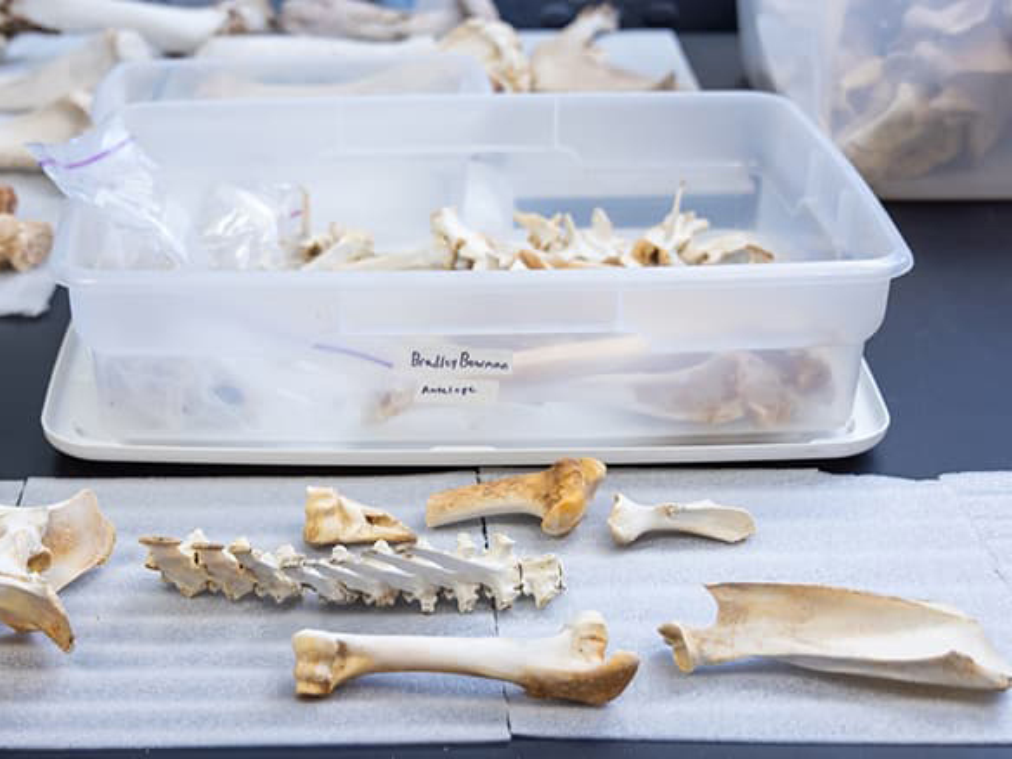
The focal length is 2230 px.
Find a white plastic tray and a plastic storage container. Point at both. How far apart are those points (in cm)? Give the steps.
White plastic tray: at (89, 439), depth ≈ 153.8 cm
Plastic storage container: at (491, 316), depth ≈ 147.5 cm
Gap across the image ≈ 28.4 cm
Depth gap = 153.8 - 147.5 = 6.3 cm
Total distance = √(gap across the image² + depth gap²) = √(28.4² + 6.3²) = 29.1 cm
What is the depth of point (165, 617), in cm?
138.3
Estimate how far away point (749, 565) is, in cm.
140.9
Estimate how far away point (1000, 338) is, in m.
1.676
